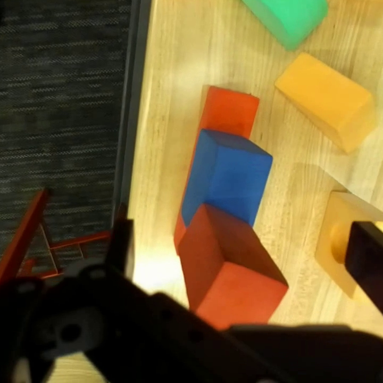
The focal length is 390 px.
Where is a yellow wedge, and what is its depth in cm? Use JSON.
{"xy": [327, 98], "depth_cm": 31.4}
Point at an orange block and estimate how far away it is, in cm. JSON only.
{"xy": [242, 292], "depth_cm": 18.7}
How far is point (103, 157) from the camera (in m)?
1.30
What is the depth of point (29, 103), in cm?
121.8
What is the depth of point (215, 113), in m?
0.31
